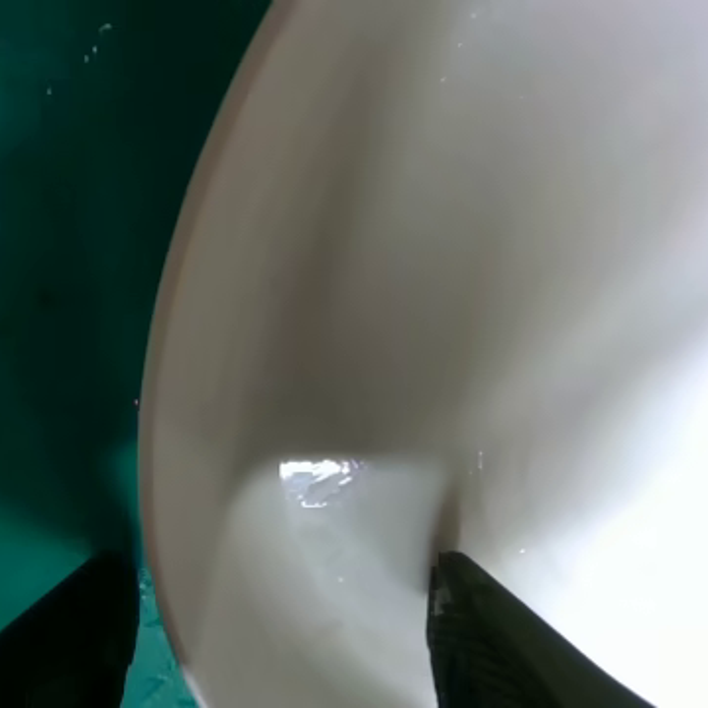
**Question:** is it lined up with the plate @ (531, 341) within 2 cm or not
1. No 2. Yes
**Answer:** 1

